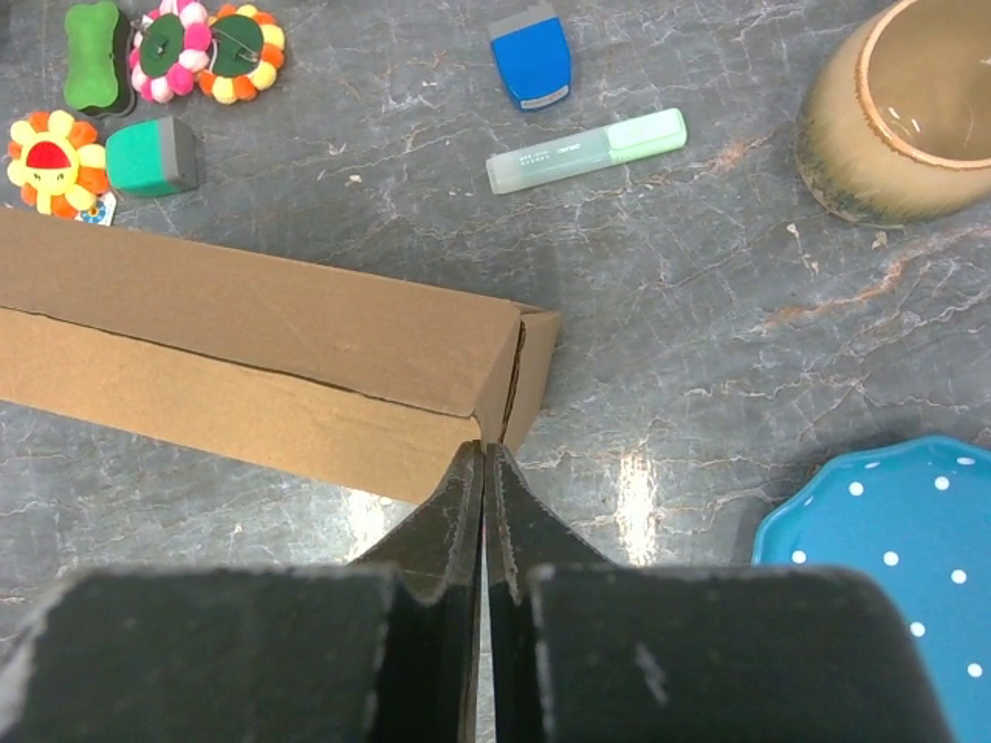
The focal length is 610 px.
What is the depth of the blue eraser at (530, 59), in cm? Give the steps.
Actual span: about 4.3 cm
Endpoints: (499, 72), (569, 45)
Apparent span = sqrt((569 - 499)^2 + (72 - 45)^2) = 75 px
Distance = focal length * actual span / apparent span = 610 * 4.3 / 75 = 35.0 cm
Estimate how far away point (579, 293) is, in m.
0.361
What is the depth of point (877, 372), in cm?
33.6
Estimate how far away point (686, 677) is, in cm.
3.0
